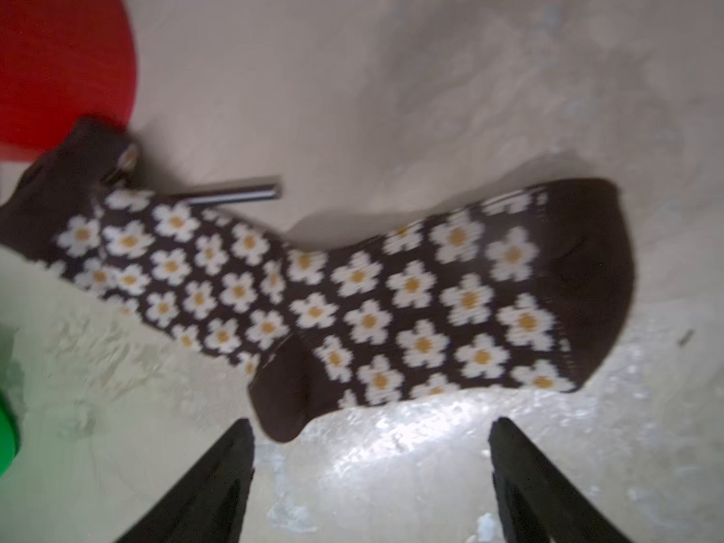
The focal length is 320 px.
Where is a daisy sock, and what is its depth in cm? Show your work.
Location: (486, 296)
Endpoints: (38, 262), (619, 331)
Apparent size = √((619 − 38)² + (331 − 262)²) = 585 px
Real size ≈ 27.8 cm
Distance from the camera = focal length × real size / apparent size = 320 × 27.8 / 585 = 15.2 cm
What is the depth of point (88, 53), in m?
0.15
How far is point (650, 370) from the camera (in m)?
0.13
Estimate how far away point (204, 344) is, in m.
0.18
